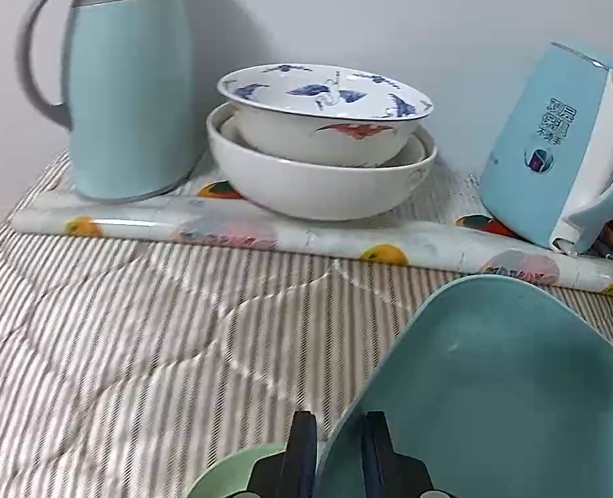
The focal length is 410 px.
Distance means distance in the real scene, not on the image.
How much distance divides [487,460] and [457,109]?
1.327ft

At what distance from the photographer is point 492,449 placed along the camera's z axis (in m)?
0.125

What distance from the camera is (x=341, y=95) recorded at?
40.0 cm

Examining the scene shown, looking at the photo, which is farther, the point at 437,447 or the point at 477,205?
the point at 477,205

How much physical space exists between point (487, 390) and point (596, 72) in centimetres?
30.6

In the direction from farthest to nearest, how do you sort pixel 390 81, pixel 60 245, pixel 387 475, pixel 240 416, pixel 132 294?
pixel 390 81, pixel 60 245, pixel 132 294, pixel 240 416, pixel 387 475

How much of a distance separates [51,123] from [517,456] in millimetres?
566

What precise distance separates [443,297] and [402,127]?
0.602 ft

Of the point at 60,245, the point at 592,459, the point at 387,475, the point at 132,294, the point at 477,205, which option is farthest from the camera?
the point at 477,205

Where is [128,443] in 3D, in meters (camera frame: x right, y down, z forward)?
(-0.104, 0.105, 0.196)

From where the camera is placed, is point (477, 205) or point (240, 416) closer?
point (240, 416)

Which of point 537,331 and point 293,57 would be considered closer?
point 537,331

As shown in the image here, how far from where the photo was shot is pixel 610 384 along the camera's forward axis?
0.130m

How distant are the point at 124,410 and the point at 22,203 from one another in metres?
0.271

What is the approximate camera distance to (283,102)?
0.389m

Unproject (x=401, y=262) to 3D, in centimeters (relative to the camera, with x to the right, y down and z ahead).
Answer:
(7.4, 1.0, 31.2)

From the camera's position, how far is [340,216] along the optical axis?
0.306 meters

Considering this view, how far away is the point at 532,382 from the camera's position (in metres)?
0.139

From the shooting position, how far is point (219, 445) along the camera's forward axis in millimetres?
202

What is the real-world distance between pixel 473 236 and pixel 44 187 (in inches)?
16.78

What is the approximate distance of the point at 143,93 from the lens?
0.300m

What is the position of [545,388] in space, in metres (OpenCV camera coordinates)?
(0.097, 0.054, 0.138)

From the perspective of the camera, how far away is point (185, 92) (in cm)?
33.6
